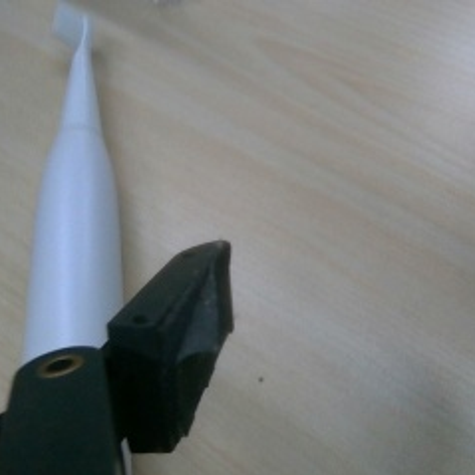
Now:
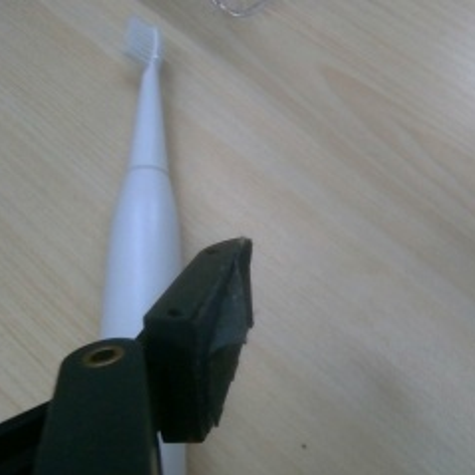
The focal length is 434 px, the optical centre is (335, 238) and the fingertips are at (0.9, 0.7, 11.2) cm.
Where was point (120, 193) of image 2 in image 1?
[49, 153]
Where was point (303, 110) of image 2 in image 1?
[239, 76]
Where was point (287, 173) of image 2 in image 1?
[228, 131]
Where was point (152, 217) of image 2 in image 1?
[85, 176]
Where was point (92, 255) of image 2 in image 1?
[25, 223]
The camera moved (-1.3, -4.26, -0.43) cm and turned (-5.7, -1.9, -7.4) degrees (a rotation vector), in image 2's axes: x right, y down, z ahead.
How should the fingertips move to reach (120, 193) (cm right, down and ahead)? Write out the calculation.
Match in image 1: (49, 153)
Lens distortion: small
Corrected for the turn = (49, 153) rotated by (5.7, 1.9, 7.4) degrees = (77, 74)
Shift in y = 74 − 193 = -119 px
Pixels from centre = 74 − 238 = -164 px
Depth = (focal length × move down − pixels from centre × move ahead) / shift = (434 × (-4.26) − (-164) × (-0.43)) / (-119) = (-1848.84 − 70.52) / (-119) = -1919.36 / (-119) = 16.1 cm
Right of the camera = (x − centre x) × depth / focal length = (120 − 335) × 16.1 / 434 = -8.0 cm
Down from the camera = (y − centre y) × depth / focal length = (193 − 238) × 16.1 / 434 = -1.7 cm
Offset = (right, down, depth) − fingertips = (-8.0, -1.7, 16.1) − (0.9, 0.7, 11.2) = (-8.9, -2.4, 4.9) cm
Between the fingers? no
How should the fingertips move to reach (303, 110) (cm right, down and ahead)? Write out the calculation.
Match in image 1: (239, 76)
Lens distortion: small
Corrected for the turn = (239, 76) rotated by (5.7, 1.9, 7.4) degrees = (275, 15)
Shift in y = 15 − 110 = -95 px
Pixels from centre = 15 − 238 = -223 px
Depth = (focal length × move down − pixels from centre × move ahead) / shift = (434 × (-4.26) − (-223) × (-0.43)) / (-95) = (-1848.84 − 95.89) / (-95) = -1944.73 / (-95) = 20.5 cm
Right of the camera = (x − centre x) × depth / focal length = (303 − 335) × 20.5 / 434 = -1.5 cm
Down from the camera = (y − centre y) × depth / focal length = (110 − 238) × 20.5 / 434 = -6.0 cm
Offset = (right, down, depth) − fingertips = (-1.5, -6.0, 20.5) − (0.9, 0.7, 11.2) = (-2.4, -6.7, 9.3) cm
Between the fingers? no
